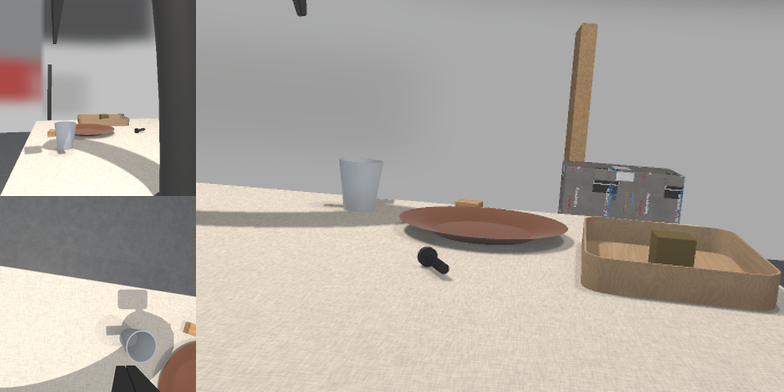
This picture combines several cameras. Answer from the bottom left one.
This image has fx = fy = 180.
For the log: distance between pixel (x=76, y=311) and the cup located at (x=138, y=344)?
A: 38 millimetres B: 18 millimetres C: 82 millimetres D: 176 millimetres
D: 176 millimetres
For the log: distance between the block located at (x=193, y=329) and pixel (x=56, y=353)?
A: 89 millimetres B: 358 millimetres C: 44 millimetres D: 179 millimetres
B: 358 millimetres
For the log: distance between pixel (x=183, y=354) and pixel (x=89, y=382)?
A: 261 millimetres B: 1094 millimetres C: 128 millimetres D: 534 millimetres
A: 261 millimetres
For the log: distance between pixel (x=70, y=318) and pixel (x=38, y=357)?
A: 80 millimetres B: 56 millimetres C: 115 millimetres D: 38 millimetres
C: 115 millimetres
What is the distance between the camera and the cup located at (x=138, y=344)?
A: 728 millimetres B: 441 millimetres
B: 441 millimetres
